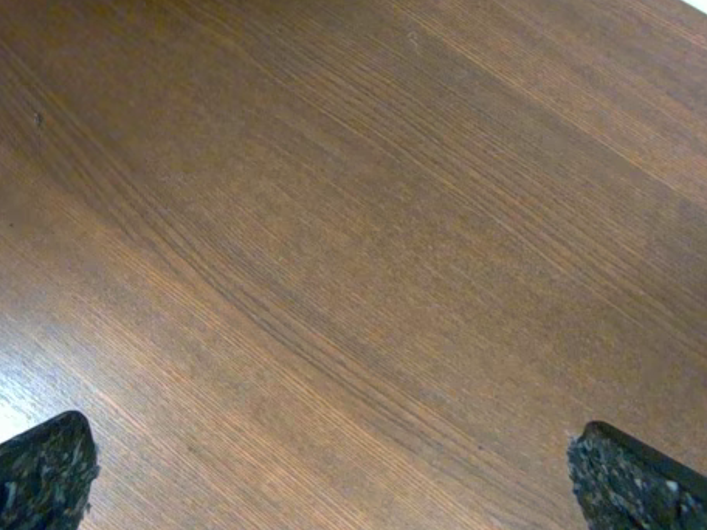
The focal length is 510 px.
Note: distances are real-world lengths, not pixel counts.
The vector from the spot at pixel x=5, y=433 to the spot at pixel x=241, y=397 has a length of 17.1cm.
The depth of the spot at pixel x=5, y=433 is 35.2cm.
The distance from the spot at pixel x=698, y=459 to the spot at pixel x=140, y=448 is 38.6cm.
